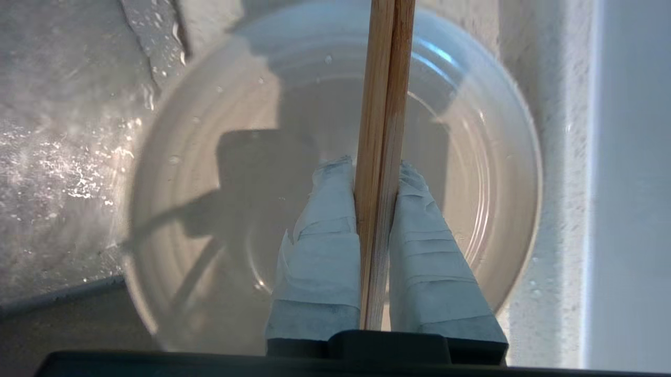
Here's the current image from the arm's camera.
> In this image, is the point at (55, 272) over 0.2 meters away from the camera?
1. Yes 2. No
1. Yes
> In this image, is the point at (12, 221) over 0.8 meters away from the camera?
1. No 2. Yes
1. No
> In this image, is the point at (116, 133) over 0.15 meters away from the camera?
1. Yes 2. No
1. Yes
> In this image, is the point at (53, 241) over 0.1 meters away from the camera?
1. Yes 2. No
1. Yes
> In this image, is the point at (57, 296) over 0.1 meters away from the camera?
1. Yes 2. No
1. Yes
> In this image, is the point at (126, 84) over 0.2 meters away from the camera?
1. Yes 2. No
1. Yes
